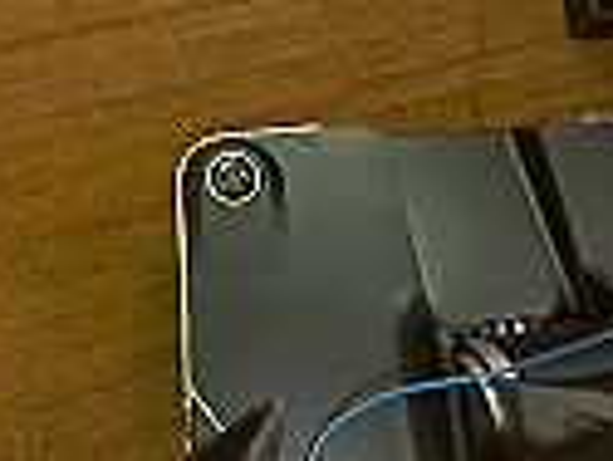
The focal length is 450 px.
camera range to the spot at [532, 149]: 20.8 inches
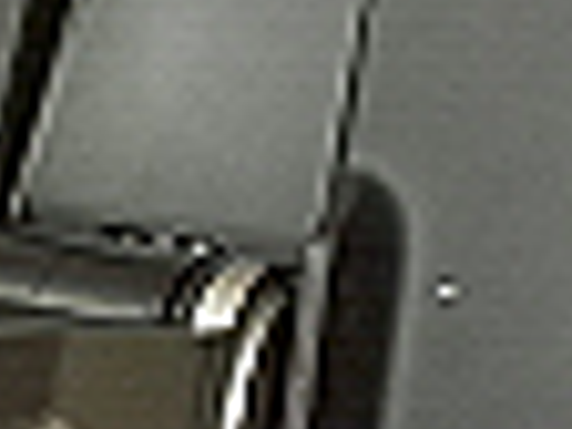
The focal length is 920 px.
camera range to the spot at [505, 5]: 17.1 inches
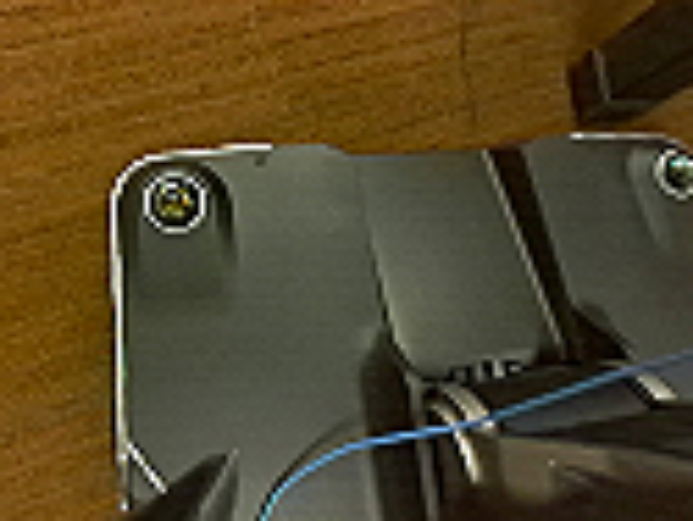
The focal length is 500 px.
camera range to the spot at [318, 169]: 19.4 inches
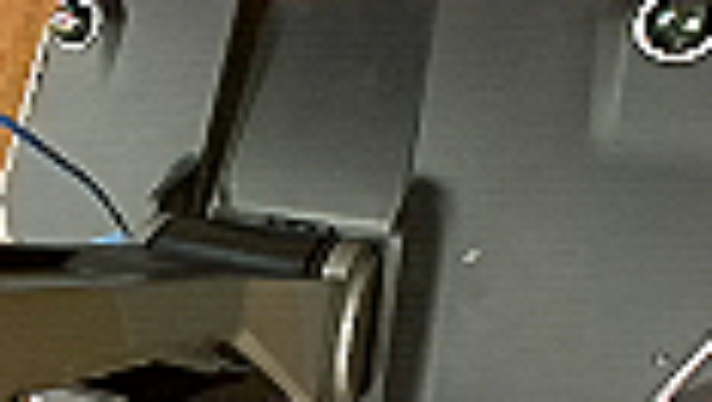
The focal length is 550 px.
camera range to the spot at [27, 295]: 6.3 inches
